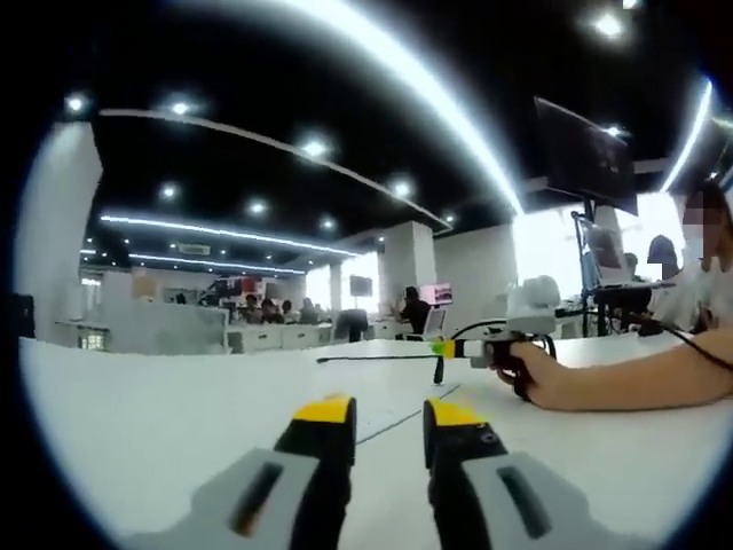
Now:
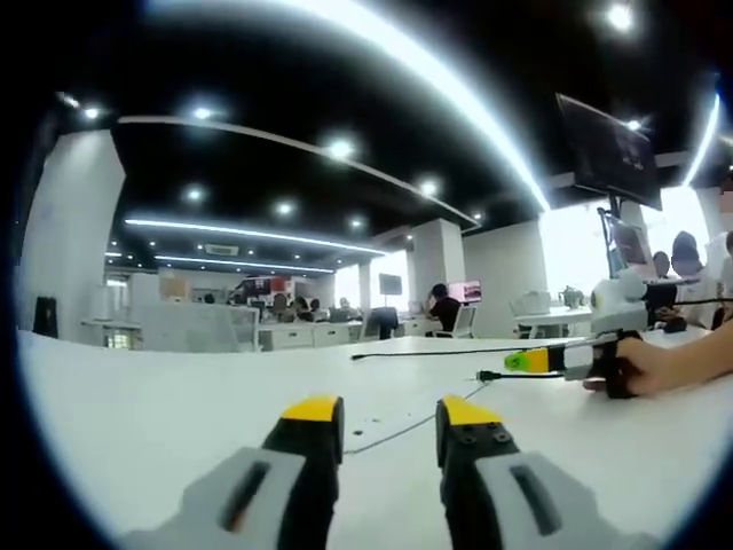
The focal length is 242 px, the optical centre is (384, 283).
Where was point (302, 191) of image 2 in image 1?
[276, 191]
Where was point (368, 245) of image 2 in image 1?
[340, 247]
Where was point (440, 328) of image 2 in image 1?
[410, 330]
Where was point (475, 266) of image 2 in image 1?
[446, 269]
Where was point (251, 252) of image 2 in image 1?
[223, 252]
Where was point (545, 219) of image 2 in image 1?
[518, 222]
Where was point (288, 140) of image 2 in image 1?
[263, 138]
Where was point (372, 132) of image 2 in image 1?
[349, 132]
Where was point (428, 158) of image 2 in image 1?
[403, 160]
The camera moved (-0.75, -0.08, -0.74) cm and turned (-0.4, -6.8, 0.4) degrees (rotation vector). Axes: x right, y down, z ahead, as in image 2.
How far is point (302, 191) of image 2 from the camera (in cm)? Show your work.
Same point in image 1: (276, 191)
Lens distortion: too large to triangulate
Estimated depth ≈ 375.8 cm
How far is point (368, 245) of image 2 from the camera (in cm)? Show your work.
Same point in image 1: (340, 247)
Lens distortion: small
With the camera's turn undone = (340, 247) rotated by (0.4, 6.8, -0.4) degrees = (369, 246)
Disparity in x = 369 - 368 = 1 px, too small to triangulate
Estimated depth ≈ 616.7 cm
